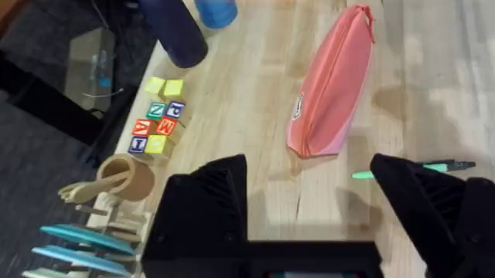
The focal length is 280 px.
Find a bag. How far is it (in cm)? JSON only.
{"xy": [329, 85], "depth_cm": 34.3}
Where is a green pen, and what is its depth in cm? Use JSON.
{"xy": [363, 175], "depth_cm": 37.3}
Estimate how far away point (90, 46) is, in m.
1.767
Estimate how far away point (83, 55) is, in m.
1.748
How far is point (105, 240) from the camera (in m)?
0.317
